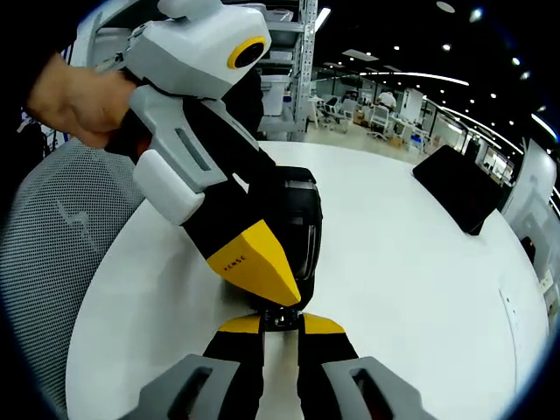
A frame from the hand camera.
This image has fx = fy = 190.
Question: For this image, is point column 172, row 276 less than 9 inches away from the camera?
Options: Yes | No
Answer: Yes

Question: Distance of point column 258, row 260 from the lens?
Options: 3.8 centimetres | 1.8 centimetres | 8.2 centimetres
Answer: 8.2 centimetres

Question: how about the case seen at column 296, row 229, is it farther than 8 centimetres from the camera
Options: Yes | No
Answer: Yes

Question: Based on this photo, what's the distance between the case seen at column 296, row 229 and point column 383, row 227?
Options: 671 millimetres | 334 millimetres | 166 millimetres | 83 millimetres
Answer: 166 millimetres

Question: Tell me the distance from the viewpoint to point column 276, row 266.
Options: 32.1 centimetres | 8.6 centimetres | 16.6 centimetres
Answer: 8.6 centimetres

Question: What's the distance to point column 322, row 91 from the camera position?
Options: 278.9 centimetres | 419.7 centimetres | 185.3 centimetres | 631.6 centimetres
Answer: 419.7 centimetres

